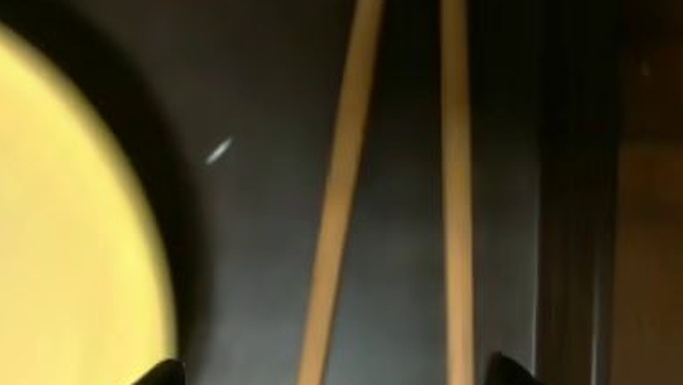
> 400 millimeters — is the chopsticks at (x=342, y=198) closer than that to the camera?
yes
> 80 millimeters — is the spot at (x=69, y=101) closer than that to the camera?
no
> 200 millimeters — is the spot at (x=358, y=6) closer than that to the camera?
yes
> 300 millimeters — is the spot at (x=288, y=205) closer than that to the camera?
yes
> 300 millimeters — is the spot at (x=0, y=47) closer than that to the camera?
yes
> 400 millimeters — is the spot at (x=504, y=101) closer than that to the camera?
yes
